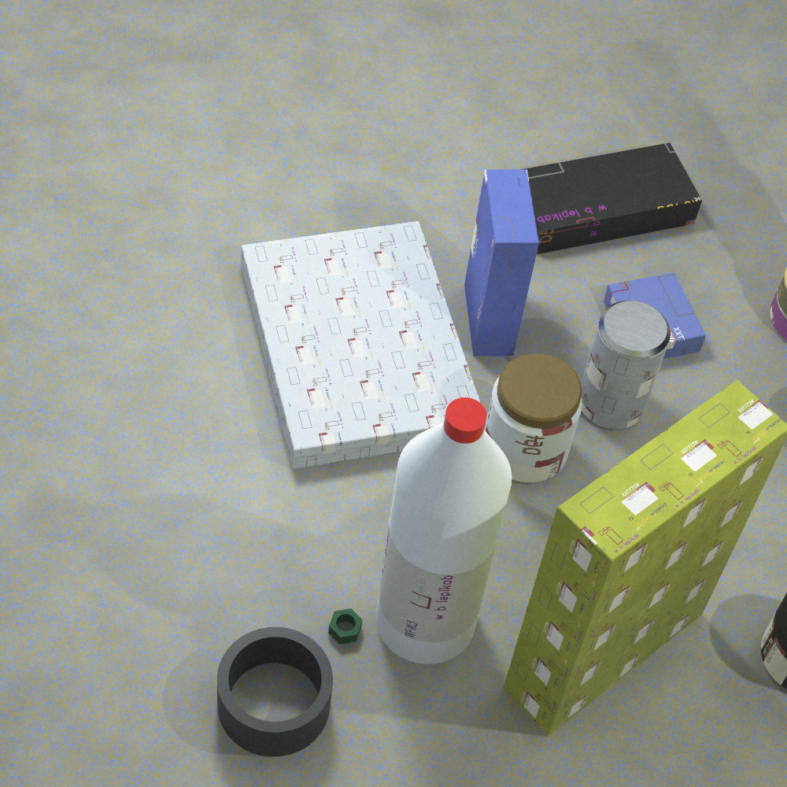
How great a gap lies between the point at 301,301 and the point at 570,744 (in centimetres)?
50.0

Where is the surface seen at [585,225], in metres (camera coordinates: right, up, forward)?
(0.197, 0.172, 1.694)

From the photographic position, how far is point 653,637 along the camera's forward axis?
140.8 cm

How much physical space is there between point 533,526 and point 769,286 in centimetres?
39.8

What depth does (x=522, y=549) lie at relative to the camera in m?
1.50

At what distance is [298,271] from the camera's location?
162.8 cm

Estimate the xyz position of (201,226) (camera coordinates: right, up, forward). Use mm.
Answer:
(-196, 171, 1696)

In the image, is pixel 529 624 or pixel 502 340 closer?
pixel 529 624

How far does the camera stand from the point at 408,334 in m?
1.59

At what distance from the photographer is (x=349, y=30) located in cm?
188.5

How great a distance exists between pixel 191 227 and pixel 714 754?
0.73m

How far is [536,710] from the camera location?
138.6 centimetres

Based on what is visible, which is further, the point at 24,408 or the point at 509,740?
the point at 24,408

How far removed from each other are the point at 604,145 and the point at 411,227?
0.27m

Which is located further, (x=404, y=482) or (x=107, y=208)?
(x=107, y=208)

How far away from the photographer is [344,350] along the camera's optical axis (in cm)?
157.5

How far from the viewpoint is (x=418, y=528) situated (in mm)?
1260
